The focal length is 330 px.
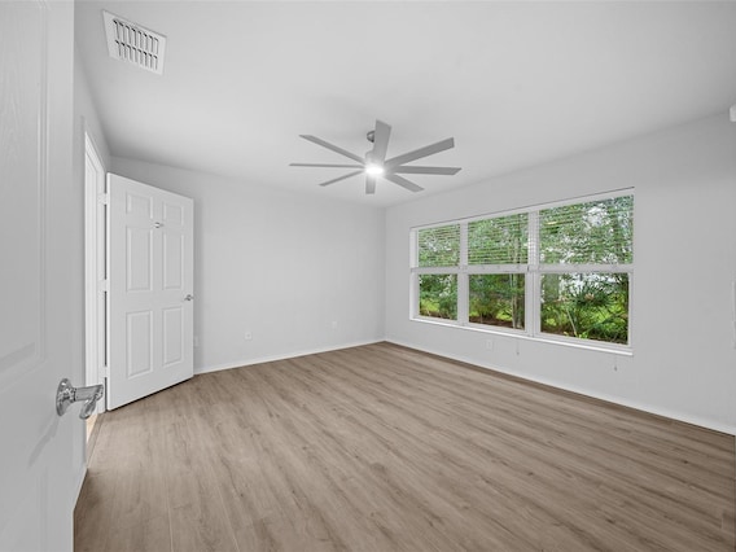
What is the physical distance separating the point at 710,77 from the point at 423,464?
3.03 meters

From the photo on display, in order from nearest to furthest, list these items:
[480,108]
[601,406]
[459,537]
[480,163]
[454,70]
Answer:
1. [459,537]
2. [454,70]
3. [480,108]
4. [601,406]
5. [480,163]

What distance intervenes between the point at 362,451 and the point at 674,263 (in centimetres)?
297

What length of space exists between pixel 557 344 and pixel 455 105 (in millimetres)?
2658

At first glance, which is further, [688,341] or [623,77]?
[688,341]

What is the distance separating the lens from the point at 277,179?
416cm

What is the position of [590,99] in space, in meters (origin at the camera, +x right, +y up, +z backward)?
(1.57, 1.25, -2.33)

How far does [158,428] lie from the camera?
255 cm

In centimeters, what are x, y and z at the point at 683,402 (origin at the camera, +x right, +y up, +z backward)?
(260, -104, -272)

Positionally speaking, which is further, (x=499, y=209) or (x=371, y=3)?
(x=499, y=209)

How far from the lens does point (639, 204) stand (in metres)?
2.97

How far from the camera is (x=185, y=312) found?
3641 mm

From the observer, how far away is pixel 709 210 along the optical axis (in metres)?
2.61

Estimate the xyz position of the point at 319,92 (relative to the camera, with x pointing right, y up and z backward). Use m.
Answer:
(-0.33, 1.24, -2.23)

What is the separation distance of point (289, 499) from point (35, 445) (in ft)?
4.86

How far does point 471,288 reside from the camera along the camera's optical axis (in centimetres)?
463

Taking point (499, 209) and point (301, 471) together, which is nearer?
point (301, 471)

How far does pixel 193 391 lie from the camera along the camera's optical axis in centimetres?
333

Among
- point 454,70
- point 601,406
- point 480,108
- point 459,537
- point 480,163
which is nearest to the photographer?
point 459,537

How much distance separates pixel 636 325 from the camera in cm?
300

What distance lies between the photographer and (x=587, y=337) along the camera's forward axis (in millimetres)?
3437

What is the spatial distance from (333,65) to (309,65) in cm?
15

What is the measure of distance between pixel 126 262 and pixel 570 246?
14.5ft
